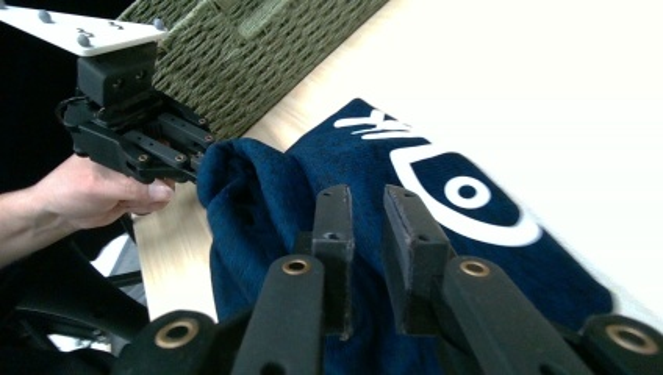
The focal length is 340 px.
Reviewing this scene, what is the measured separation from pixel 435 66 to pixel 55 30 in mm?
273

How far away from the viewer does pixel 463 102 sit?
25.2cm

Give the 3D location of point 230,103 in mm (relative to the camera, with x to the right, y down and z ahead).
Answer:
(-104, -87, 353)

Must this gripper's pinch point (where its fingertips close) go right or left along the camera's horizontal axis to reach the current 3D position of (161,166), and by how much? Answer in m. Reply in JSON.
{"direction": "left", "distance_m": 0.131}

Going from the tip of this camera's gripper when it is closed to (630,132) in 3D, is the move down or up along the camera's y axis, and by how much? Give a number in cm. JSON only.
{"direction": "up", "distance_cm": 3.7}

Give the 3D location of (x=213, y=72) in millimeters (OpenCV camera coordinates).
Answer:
(-115, -112, 330)

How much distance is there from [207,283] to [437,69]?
26.3cm

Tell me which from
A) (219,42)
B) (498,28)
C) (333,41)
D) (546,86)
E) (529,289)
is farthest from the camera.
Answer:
(333,41)

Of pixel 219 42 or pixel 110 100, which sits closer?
pixel 110 100

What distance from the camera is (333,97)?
0.334 metres

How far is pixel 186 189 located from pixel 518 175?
32.4cm

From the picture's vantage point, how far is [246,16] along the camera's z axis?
32.6cm

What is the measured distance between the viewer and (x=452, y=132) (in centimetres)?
24.3

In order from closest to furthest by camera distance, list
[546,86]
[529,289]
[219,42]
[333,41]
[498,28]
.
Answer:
[529,289], [546,86], [498,28], [219,42], [333,41]

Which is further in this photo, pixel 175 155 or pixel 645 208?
pixel 175 155

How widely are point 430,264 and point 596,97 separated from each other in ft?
0.669

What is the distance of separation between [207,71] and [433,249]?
31.7 centimetres

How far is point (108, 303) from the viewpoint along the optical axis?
527mm

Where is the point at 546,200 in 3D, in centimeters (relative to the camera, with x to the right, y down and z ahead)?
(12.0, 0.8, 18.8)

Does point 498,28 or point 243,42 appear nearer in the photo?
point 498,28

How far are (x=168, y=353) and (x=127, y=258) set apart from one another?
5.634ft

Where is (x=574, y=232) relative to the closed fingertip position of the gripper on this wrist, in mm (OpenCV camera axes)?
(117, 17, 61)

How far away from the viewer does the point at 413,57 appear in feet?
1.005

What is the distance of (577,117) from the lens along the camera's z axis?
20.3cm

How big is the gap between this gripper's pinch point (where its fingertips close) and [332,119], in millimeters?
192

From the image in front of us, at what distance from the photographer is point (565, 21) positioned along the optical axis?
0.802 feet

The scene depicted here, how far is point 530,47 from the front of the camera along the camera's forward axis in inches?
9.73
